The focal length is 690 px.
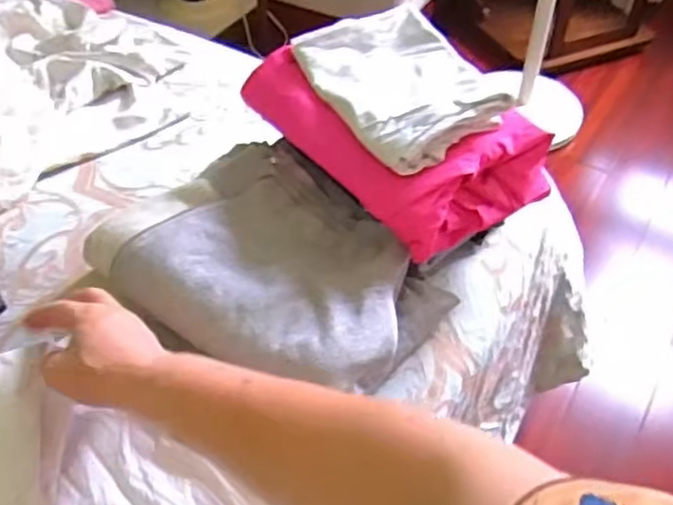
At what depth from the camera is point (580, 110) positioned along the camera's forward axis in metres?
1.907

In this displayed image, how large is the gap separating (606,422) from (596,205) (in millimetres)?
638

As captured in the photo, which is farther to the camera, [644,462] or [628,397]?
[628,397]

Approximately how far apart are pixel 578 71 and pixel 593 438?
1277mm

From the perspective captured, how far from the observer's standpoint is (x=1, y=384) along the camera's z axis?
1.683ft

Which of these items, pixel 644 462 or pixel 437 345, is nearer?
pixel 437 345

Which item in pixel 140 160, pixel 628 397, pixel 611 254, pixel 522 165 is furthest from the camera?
pixel 611 254

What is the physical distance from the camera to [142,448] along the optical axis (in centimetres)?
56.3

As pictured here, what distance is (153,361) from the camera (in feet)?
1.492

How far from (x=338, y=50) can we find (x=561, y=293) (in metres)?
0.436

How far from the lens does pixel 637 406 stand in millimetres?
1357

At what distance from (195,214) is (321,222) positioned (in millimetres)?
122

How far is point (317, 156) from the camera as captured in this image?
661 millimetres

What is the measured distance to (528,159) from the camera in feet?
2.110

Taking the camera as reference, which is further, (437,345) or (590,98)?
(590,98)

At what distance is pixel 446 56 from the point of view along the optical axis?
2.299 ft

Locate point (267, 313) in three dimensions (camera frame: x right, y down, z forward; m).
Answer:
(-0.058, 0.051, 0.579)

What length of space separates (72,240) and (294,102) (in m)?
0.283

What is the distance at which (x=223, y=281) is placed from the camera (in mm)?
602

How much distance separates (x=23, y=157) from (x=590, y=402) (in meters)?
1.092

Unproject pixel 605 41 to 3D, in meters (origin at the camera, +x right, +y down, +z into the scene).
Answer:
(0.825, -0.650, 2.117)

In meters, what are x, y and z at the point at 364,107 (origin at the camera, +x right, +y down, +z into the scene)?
(0.026, -0.135, 0.639)

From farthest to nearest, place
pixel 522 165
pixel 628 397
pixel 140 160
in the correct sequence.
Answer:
pixel 628 397 > pixel 140 160 > pixel 522 165
